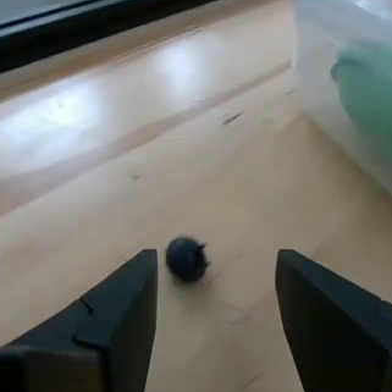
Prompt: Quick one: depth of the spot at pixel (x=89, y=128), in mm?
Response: Maybe 193 mm.

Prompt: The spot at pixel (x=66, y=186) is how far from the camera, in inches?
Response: Close to 6.6 in.

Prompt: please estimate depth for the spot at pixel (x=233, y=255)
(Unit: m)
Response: 0.148 m.

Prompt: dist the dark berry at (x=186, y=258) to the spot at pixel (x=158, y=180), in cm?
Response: Close to 4.6 cm.

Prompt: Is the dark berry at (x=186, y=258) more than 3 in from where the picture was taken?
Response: Yes

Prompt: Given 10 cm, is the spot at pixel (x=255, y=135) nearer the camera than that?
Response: No

